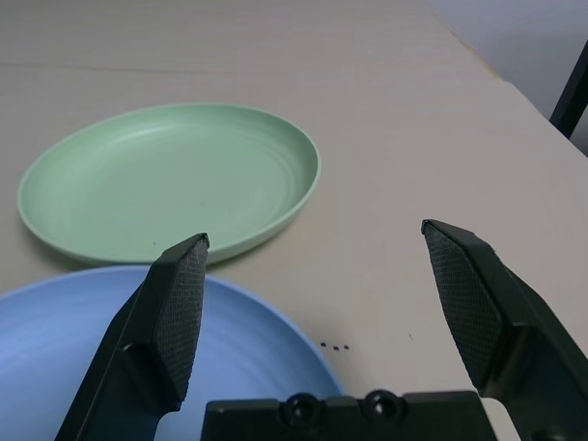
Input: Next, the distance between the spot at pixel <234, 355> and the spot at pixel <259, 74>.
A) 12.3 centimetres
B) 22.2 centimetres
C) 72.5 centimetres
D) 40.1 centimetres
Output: D) 40.1 centimetres
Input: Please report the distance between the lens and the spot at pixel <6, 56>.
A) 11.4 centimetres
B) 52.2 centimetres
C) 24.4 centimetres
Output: B) 52.2 centimetres
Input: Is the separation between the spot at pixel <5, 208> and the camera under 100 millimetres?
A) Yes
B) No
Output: B) No
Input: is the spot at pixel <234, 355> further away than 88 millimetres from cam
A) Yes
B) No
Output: A) Yes
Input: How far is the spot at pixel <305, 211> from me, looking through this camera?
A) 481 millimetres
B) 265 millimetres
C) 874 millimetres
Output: B) 265 millimetres
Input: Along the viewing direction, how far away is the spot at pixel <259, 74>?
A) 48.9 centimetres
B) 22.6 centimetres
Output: A) 48.9 centimetres
